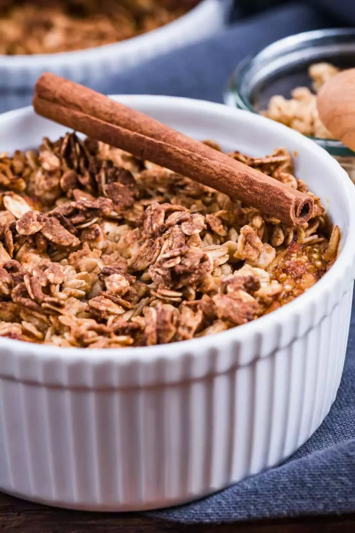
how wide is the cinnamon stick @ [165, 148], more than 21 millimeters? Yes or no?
No.
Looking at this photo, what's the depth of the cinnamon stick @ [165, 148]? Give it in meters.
About 0.298 meters from the camera.
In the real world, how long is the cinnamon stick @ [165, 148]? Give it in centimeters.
I make the cinnamon stick @ [165, 148] about 7.6 centimeters.
